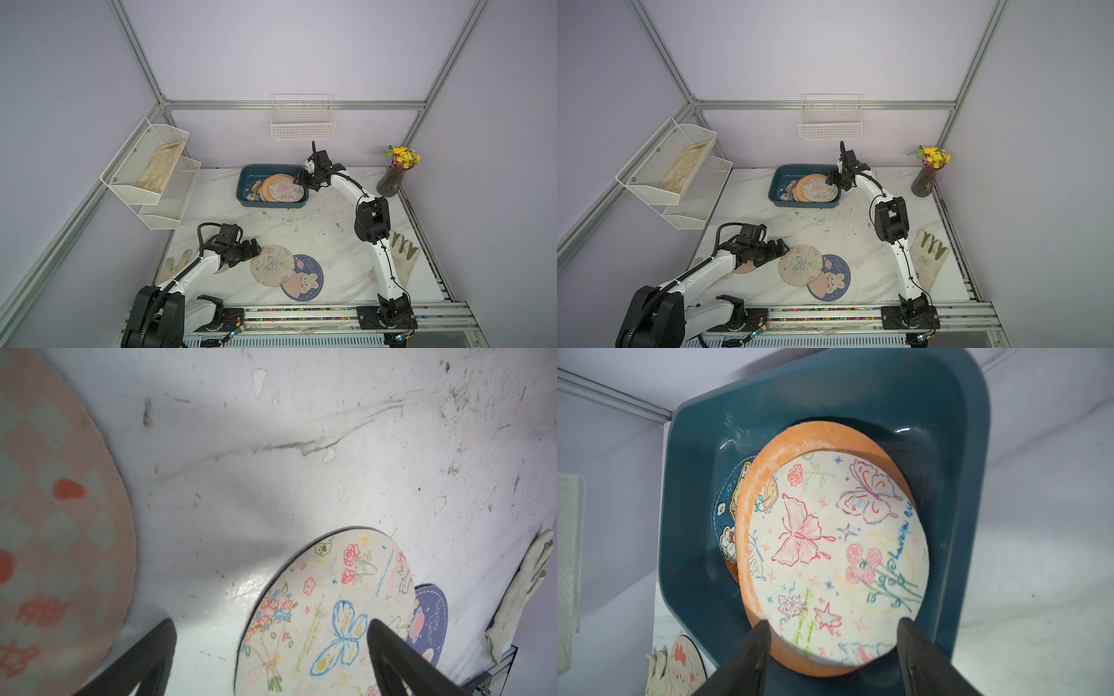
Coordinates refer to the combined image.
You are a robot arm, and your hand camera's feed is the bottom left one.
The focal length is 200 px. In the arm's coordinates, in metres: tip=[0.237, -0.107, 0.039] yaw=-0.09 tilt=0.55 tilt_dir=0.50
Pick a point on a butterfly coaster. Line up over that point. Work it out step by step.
Butterfly coaster: at (326, 604)
Where the gripper would land: (258, 604)
Offset right in the image ≈ 0.054 m
Offset up in the image ≈ -0.015 m
Image right, in the arm's axes = (cos(yaw), sin(yaw)) = (cos(-0.09), sin(-0.09)) = (0.996, -0.090)
Image up, in the arm's axes = (-sin(yaw), cos(yaw)) = (0.090, 0.996)
Move = offset right · image right + offset up · image up = 0.054 · (0.996, -0.090) + (-0.015) · (0.090, 0.996) = (0.052, -0.020) m
New position = tip + move = (0.237, -0.107) + (0.052, -0.020) = (0.289, -0.127) m
Distance to move = √(0.052² + (-0.020)²) = 0.056 m
Lined up to begin with (within 0.02 m)? 0.056 ≥ 0.02, so no
